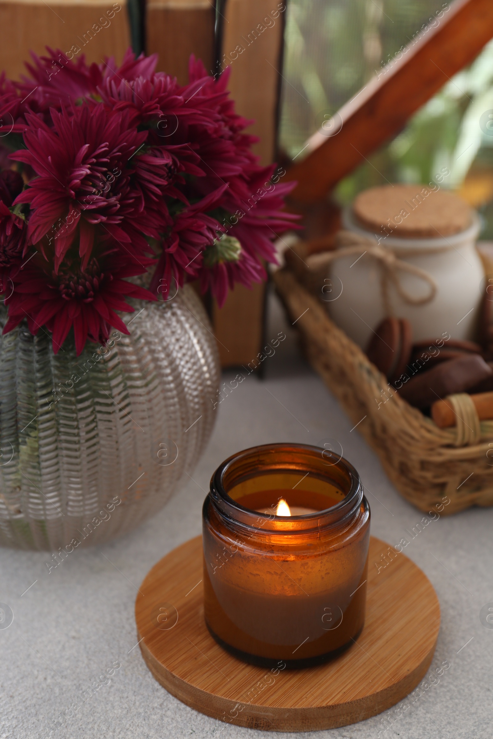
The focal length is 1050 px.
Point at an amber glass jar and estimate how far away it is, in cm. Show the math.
Position in the image: (284, 555)
Edge pixels: (284, 661), (287, 444)
Apparent size = √((287 − 284)² + (661 − 444)²) = 217 px
Real size ≈ 8.9 cm
Depth = focal length × real size ÷ apparent size = 1050 × 8.9 ÷ 217 = 43.1 cm
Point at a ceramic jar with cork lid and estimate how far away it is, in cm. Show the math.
Position in the image: (406, 263)
Edge pixels: (325, 301), (479, 229)
Apparent size = √((479 − 325)² + (301 − 229)²) = 170 px
Real size ≈ 9.8 cm
Depth = focal length × real size ÷ apparent size = 1050 × 9.8 ÷ 170 = 60.5 cm
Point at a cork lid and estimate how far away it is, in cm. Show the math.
Position in the image: (412, 211)
Edge pixels: (352, 207), (471, 216)
Apparent size = √((471 − 352)² + (216 − 207)²) = 119 px
Real size ≈ 6.9 cm
Depth = focal length × real size ÷ apparent size = 1050 × 6.9 ÷ 119 = 60.9 cm
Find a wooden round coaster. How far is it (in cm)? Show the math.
Position in the image: (288, 689)
Edge pixels: (142, 647), (432, 649)
Apparent size = √((432 − 142)² + (649 − 647)²) = 290 px
Real size ≈ 12.2 cm
Depth = focal length × real size ÷ apparent size = 1050 × 12.2 ÷ 290 = 44.2 cm
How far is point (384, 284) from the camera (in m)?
0.599
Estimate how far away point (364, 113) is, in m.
0.653
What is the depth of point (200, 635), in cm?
45.4
